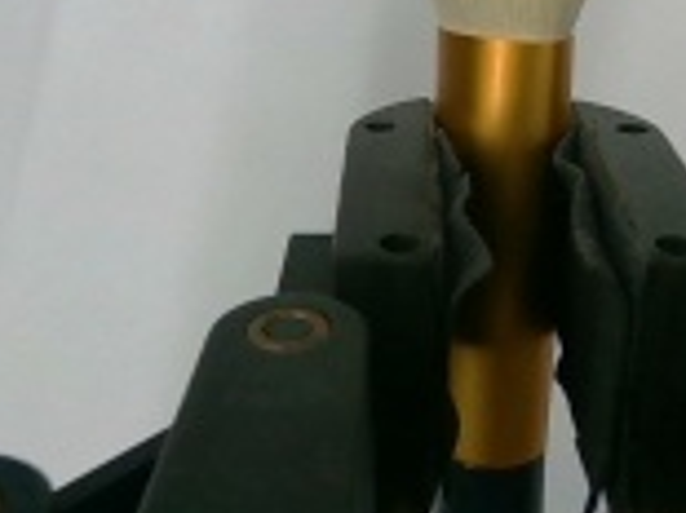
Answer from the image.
- What distance separates the spot at <666, 95> from the camera?
- The depth is 0.158 metres.
- What distance separates the spot at <285, 50> from the camera?
- The depth is 0.185 metres.
- What distance separates the spot at <46, 19> from the camera?
- The depth is 0.206 metres.
- What distance separates the spot at <617, 426> from the camera?
- The depth is 0.083 metres.
- What distance separates the spot at <338, 484> from the camera?
- The depth is 0.062 metres.
- What distance separates the spot at <157, 382> from the camera?
- The depth is 0.199 metres.
- Give me the range from the camera to the spot at <683, 258>.
- 0.075 metres, roughly.
- how far apart the spot at <46, 19> and the spot at <683, 258>
- The distance is about 0.166 metres.
